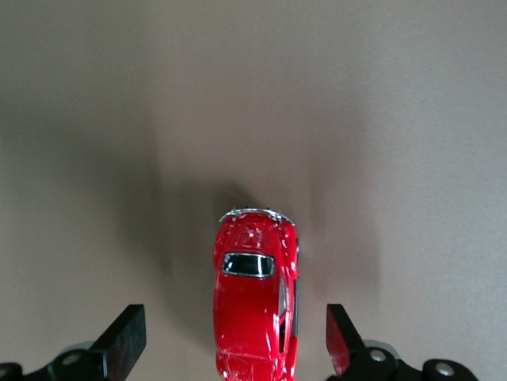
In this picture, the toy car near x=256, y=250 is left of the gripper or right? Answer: right
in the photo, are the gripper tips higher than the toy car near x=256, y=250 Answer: no
